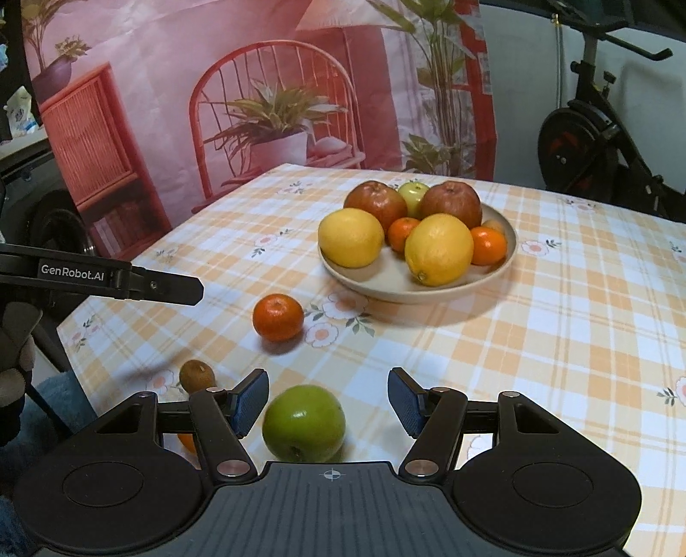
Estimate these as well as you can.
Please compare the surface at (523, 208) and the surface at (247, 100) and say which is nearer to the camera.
Closer: the surface at (523, 208)
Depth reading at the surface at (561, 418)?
It's 5.9 inches away.
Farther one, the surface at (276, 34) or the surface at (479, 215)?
The surface at (276, 34), I'd say.
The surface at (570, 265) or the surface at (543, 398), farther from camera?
the surface at (570, 265)
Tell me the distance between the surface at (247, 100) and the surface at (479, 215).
Best guess: 23.7 inches.
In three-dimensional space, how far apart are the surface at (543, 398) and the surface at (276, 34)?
It comes to 31.8 inches.
